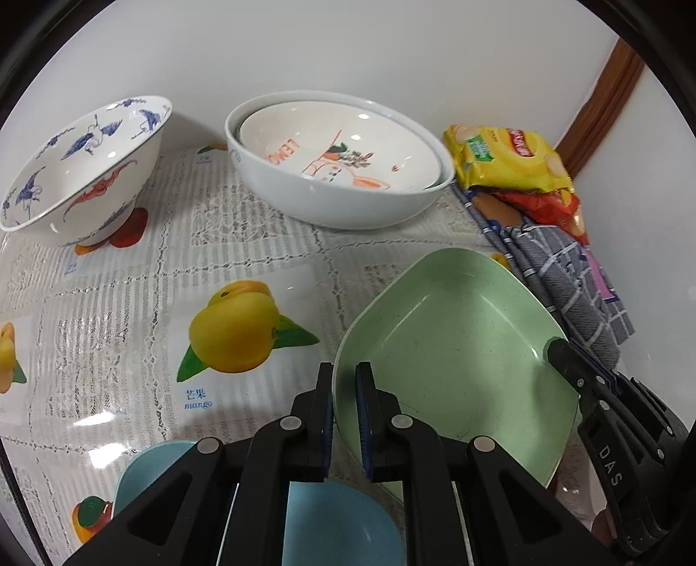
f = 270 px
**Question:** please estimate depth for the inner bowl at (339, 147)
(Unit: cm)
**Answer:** 25.8cm

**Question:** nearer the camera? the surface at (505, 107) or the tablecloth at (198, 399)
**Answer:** the tablecloth at (198, 399)

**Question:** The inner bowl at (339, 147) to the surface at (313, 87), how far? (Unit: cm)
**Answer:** 8.3cm

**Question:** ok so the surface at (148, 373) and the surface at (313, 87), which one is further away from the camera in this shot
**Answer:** the surface at (313, 87)

